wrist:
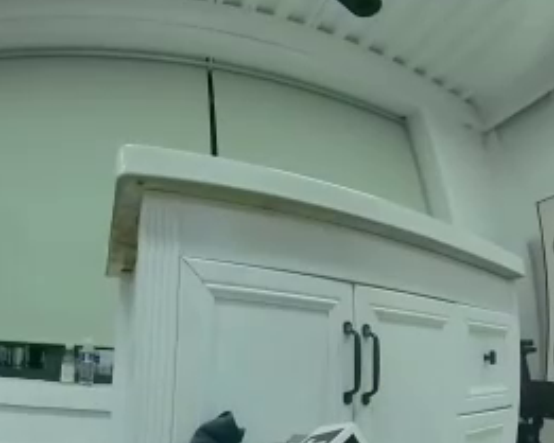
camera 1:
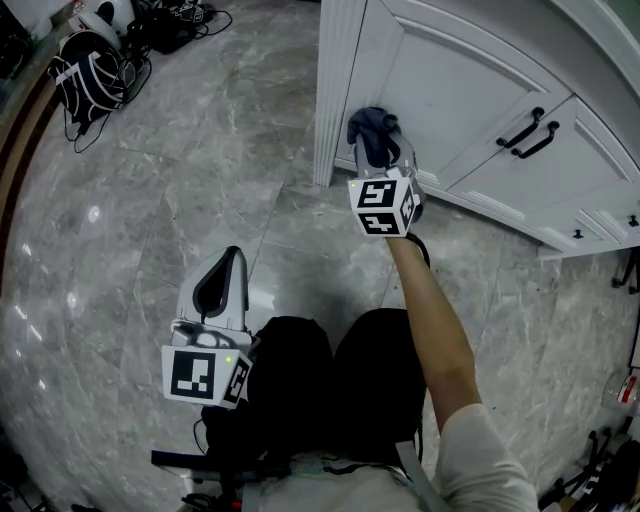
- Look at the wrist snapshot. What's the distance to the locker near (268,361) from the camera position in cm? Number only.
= 40.5
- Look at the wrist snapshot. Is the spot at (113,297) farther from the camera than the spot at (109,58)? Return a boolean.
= false
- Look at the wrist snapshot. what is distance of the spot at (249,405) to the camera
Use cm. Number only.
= 36.6
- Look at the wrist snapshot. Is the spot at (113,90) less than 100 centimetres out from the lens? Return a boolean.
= false
